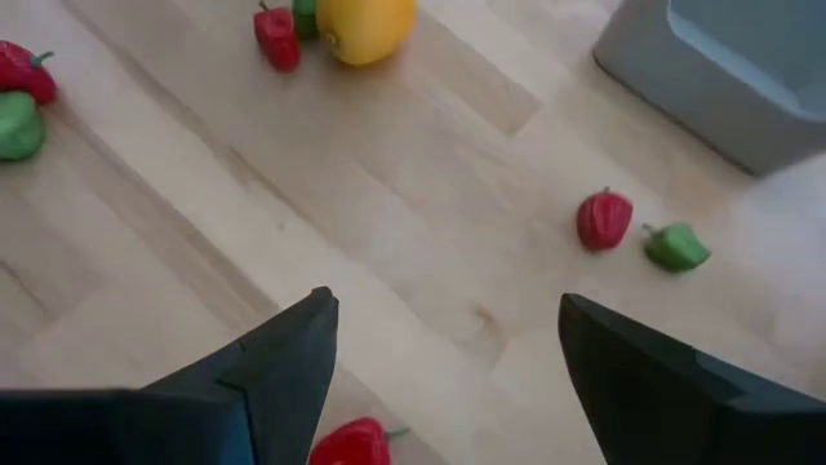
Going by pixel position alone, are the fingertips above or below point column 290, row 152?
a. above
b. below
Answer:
b
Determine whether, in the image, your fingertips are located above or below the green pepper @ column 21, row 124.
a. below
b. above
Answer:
a
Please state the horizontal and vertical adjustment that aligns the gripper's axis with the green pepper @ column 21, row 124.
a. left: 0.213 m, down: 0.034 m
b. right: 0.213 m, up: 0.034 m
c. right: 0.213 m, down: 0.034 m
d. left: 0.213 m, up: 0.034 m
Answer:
d
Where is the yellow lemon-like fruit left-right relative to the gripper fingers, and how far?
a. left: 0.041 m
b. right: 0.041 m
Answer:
a
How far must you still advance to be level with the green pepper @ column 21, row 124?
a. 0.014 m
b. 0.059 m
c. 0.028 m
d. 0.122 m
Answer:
d
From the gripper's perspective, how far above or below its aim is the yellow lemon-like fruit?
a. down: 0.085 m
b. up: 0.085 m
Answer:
b
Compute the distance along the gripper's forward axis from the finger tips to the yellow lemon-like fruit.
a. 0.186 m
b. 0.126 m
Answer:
a
